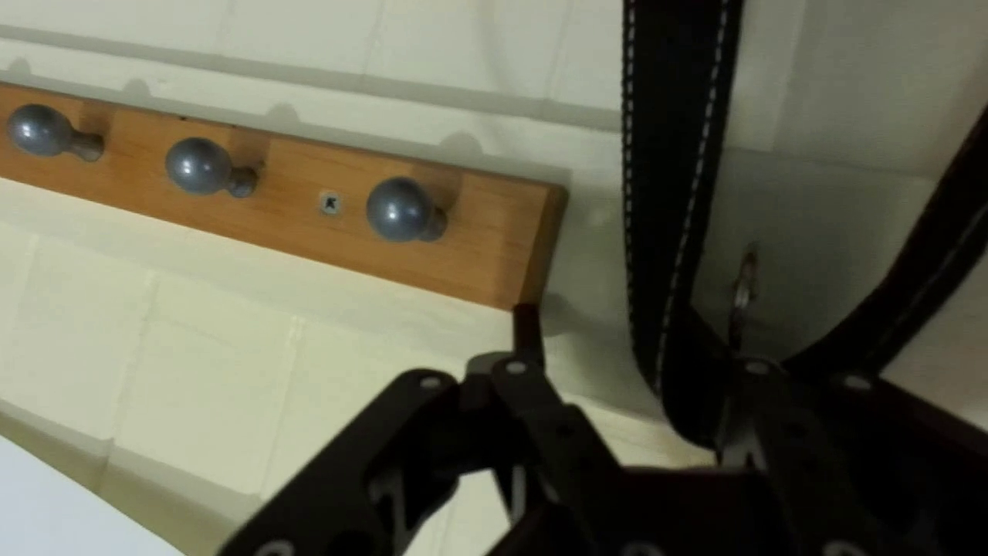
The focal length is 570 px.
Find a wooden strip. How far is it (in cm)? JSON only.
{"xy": [485, 265], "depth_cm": 18.5}
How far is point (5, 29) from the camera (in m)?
0.33
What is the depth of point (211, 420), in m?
0.25
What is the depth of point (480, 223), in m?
0.19
